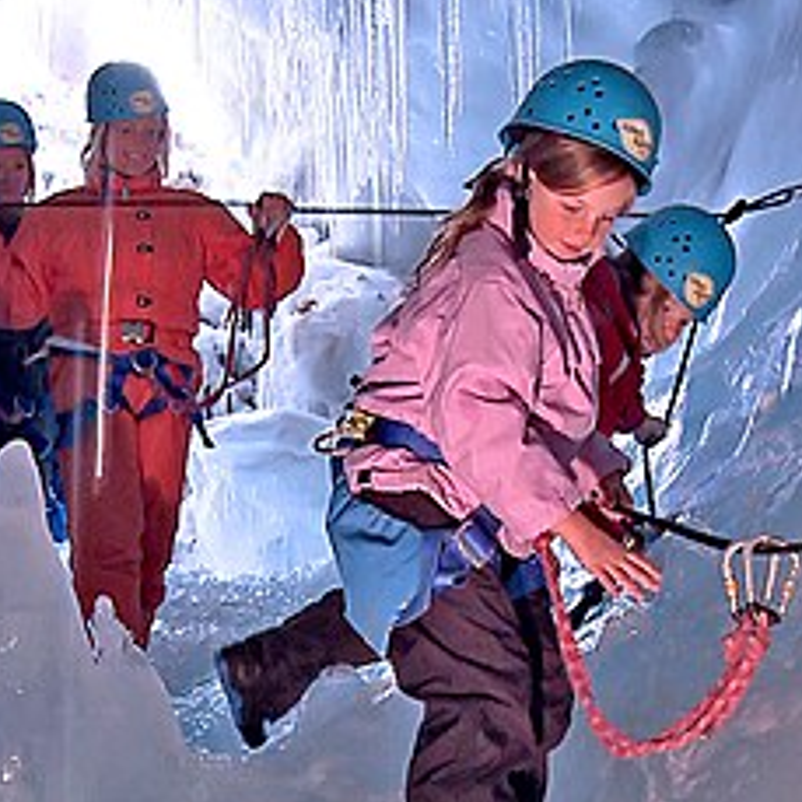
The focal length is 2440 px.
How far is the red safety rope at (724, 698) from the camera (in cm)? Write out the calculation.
Edges: (543, 570), (799, 570)
Physical span ≈ 26.8 cm
Apparent span = 799 − 543 = 256 px
Distance = focal length × physical span ÷ apparent span = 2440 × 26.8 ÷ 256 = 255.4 cm
